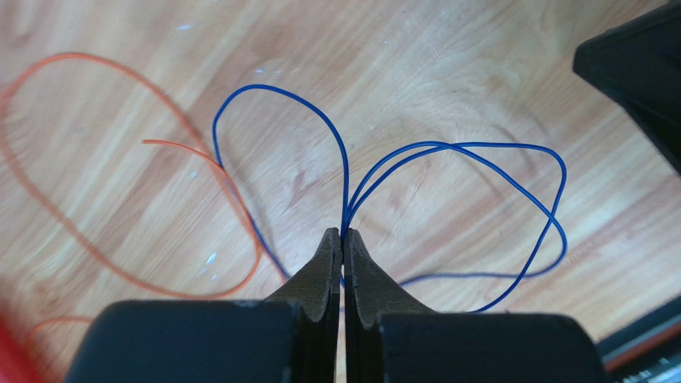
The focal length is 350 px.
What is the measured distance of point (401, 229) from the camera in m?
0.197

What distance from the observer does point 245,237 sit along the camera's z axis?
0.673 feet

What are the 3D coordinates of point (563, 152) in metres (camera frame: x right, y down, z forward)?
(0.112, -0.022, 0.175)

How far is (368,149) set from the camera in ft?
0.594

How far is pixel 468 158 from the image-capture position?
0.179 metres

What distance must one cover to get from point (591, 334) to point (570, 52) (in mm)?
172

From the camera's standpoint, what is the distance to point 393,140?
17.9cm

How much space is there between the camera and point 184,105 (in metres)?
0.179

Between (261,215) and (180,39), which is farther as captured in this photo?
(261,215)

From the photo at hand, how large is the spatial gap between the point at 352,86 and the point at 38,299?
25.5cm

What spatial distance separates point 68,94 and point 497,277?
10.18 inches

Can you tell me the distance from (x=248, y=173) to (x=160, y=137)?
1.99 inches

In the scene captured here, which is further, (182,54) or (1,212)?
(1,212)

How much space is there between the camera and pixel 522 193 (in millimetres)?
184

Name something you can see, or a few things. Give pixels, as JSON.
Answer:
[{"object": "orange cable", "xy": [254, 240]}, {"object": "blue cable", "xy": [268, 87]}]

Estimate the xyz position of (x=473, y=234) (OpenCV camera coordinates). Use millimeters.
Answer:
(73, 22, 195)

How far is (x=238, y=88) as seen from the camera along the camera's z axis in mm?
174
